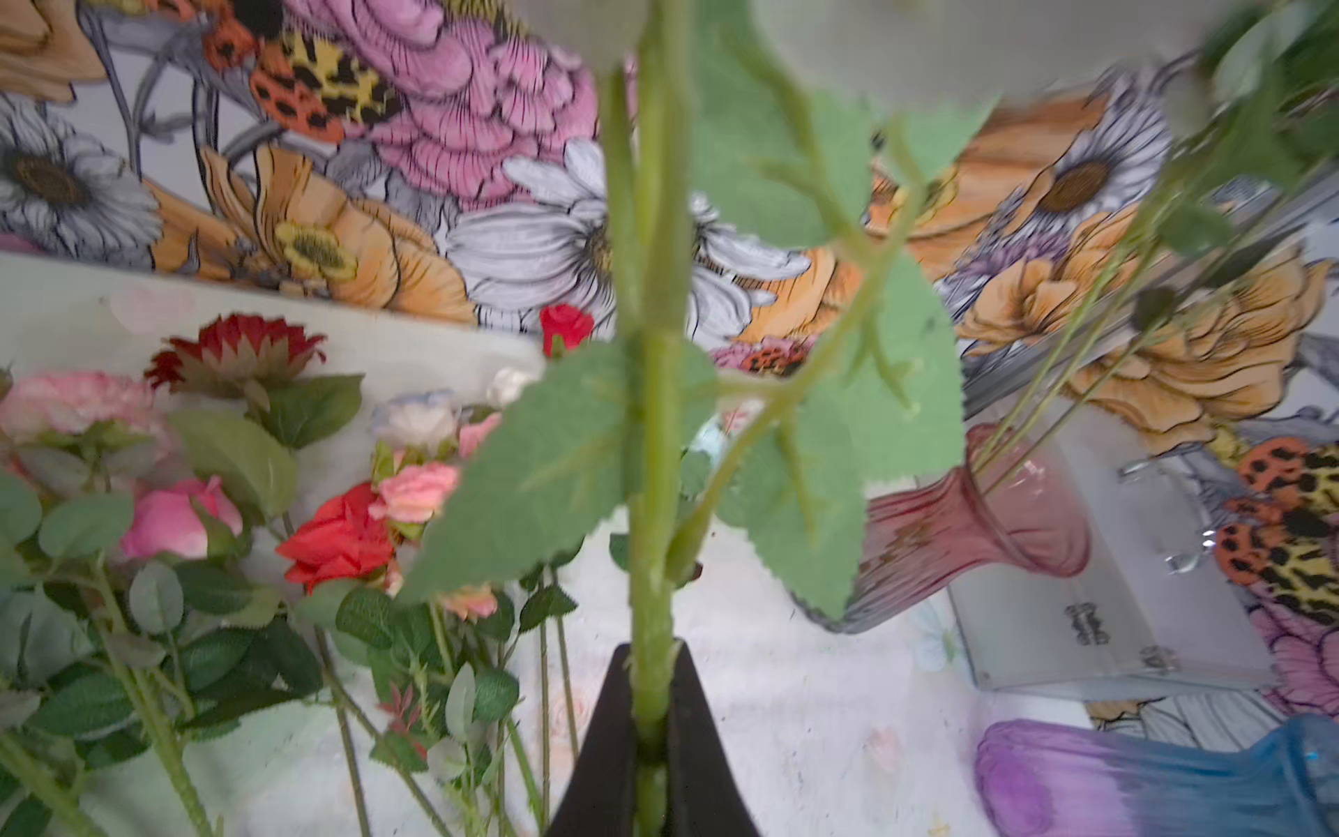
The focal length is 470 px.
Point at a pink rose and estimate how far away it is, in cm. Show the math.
Pixel: (164, 530)
Edge pixels: (168, 489), (189, 558)
Apparent size = sqrt((189 - 168)^2 + (558 - 489)^2) = 72 px
True size: about 4.3 cm
Depth = focal length * true size / apparent size = 470 * 4.3 / 72 = 28.1 cm
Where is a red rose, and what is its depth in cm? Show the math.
Pixel: (341, 545)
Edge pixels: (320, 506), (345, 577)
Apparent size = sqrt((345 - 320)^2 + (577 - 506)^2) = 75 px
True size: about 4.8 cm
Depth = focal length * true size / apparent size = 470 * 4.8 / 75 = 30.1 cm
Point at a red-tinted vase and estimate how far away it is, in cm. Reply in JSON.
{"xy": [936, 530], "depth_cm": 33.2}
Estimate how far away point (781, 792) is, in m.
0.367
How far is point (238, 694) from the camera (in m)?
0.277
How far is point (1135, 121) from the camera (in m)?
0.388
